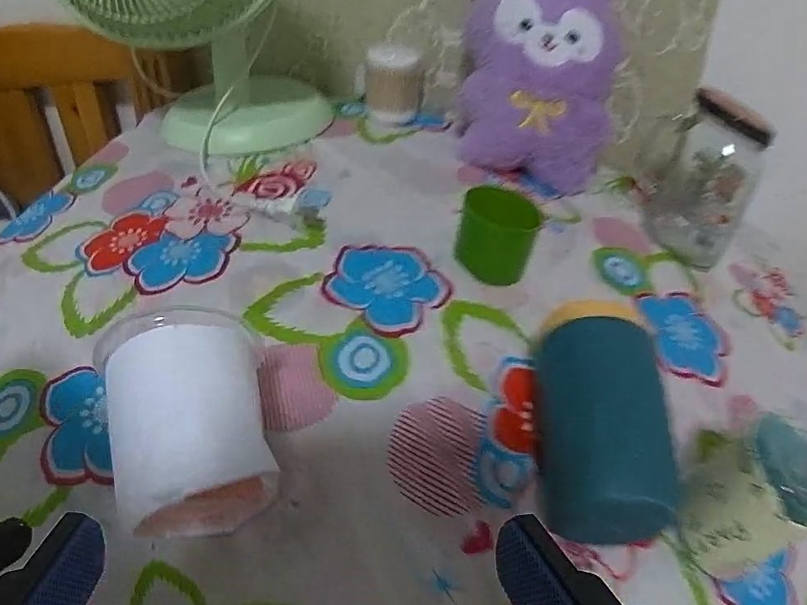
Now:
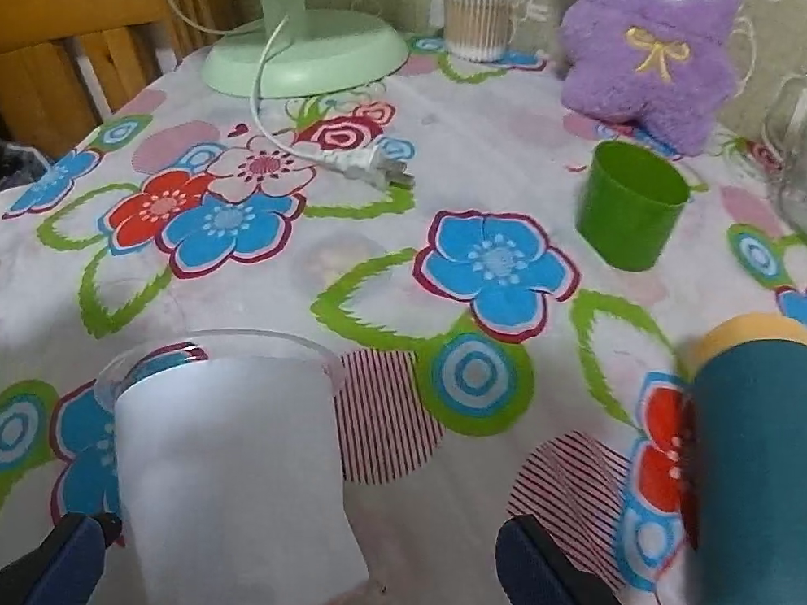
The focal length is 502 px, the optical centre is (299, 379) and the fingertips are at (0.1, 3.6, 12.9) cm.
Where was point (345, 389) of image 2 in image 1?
[265, 370]
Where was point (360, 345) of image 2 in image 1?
[278, 340]
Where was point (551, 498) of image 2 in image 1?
[423, 442]
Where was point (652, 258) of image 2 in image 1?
[517, 275]
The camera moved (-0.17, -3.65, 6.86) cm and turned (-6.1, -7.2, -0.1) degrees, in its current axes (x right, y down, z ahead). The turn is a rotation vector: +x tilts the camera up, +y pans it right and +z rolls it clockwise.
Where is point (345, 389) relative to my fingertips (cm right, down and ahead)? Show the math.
In image 1: (265, 370)
Lens distortion: small
With the camera's turn undone = (265, 370) rotated by (6.1, 7.2, 0.1) degrees = (328, 316)
Shift in y = 316 − 389 = -73 px
Pixels from centre = 316 − 379 = -63 px
Depth = (focal length × move down − pixels from centre × move ahead) ÷ shift = (502 × (-3.65) − (-63) × 6.86) ÷ (-73) = (-1832.3 − (-432.18)) ÷ (-73) = -1400.12 ÷ (-73) = 19.2 cm
Right of the camera = (x − centre x) × depth ÷ focal length = (345 − 299) × 19.2 ÷ 502 = 1.8 cm
Down from the camera = (y − centre y) × depth ÷ focal length = (389 − 379) × 19.2 ÷ 502 = 0.4 cm
From the fingertips = (right, down, depth) − fingertips = (1.8, 0.4, 19.2) − (0.1, 3.6, 12.9) = (1.7, -3.2, 6.3) cm
Between the fingers? no
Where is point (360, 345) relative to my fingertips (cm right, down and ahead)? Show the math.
In image 1: (278, 340)
Lens distortion: small
With the camera's turn undone = (278, 340) rotated by (6.1, 7.2, 0.1) degrees = (342, 285)
Shift in y = 285 − 345 = -60 px
Pixels from centre = 285 − 379 = -94 px
Depth = (focal length × move down − pixels from centre × move ahead) ÷ shift = (502 × (-3.65) − (-94) × 6.86) ÷ (-60) = (-1832.3 − (-644.84)) ÷ (-60) = -1187.46 ÷ (-60) = 19.8 cm
Right of the camera = (x − centre x) × depth ÷ focal length = (360 − 299) × 19.8 ÷ 502 = 2.4 cm
Down from the camera = (y − centre y) × depth ÷ focal length = (345 − 379) × 19.8 ÷ 502 = -1.3 cm
From the fingertips = (right, down, depth) − fingertips = (2.4, -1.3, 19.8) − (0.1, 3.6, 12.9) = (2.3, -4.9, 6.9) cm
Between the fingers? no
